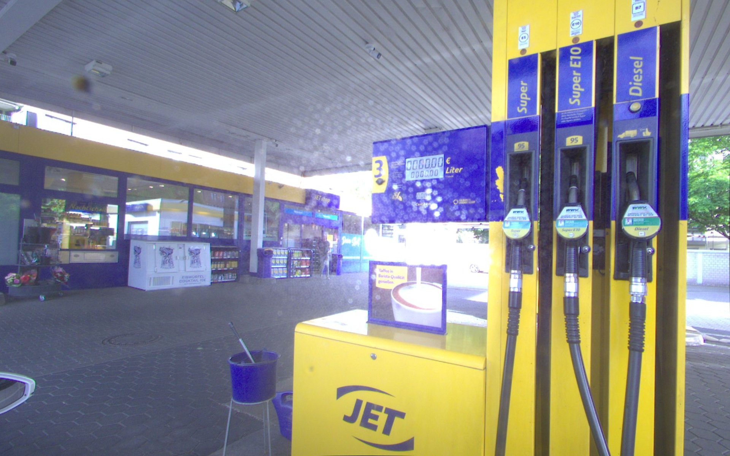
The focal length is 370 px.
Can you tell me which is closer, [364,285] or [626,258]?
[626,258]

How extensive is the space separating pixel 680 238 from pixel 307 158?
47.9 feet

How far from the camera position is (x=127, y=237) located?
9831 mm

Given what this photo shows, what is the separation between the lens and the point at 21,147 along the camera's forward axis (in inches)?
313

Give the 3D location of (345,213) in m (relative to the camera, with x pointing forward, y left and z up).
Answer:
(17.93, 0.95, 1.01)

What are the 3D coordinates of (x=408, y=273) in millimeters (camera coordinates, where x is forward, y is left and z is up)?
(20807, -2432, -2072)

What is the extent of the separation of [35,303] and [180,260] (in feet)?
10.8

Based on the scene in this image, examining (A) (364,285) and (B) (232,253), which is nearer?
(B) (232,253)

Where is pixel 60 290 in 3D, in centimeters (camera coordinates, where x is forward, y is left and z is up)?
(779, 637, -111)

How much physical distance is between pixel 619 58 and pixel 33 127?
10.8m

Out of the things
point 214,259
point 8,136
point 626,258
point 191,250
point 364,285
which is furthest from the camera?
point 364,285

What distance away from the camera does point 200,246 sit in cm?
1062

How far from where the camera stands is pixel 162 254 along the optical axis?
9661mm

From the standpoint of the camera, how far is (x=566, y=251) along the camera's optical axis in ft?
3.87

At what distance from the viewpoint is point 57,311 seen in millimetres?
6669

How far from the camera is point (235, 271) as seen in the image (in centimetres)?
1213

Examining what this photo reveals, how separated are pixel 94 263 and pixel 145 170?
2.62 meters

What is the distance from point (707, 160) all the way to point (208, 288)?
1081cm

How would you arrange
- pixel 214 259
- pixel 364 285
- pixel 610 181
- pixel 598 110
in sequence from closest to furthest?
pixel 610 181
pixel 598 110
pixel 214 259
pixel 364 285

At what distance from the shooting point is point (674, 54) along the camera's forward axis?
3.72 feet

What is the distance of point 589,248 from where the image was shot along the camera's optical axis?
108 cm

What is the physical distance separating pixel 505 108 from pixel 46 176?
414 inches

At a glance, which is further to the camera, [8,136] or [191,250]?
[191,250]
